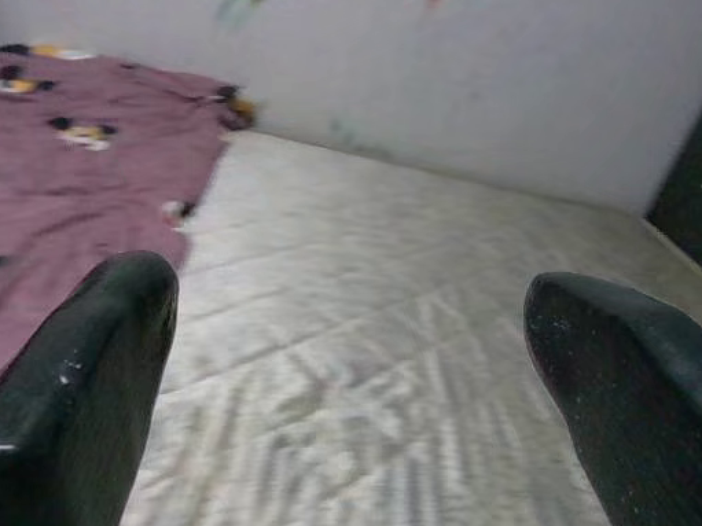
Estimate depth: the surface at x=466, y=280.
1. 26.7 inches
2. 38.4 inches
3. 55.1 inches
2. 38.4 inches
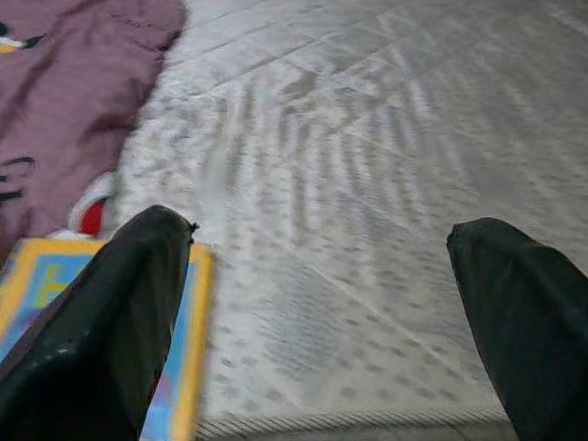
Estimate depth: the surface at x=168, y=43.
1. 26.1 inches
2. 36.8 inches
1. 26.1 inches
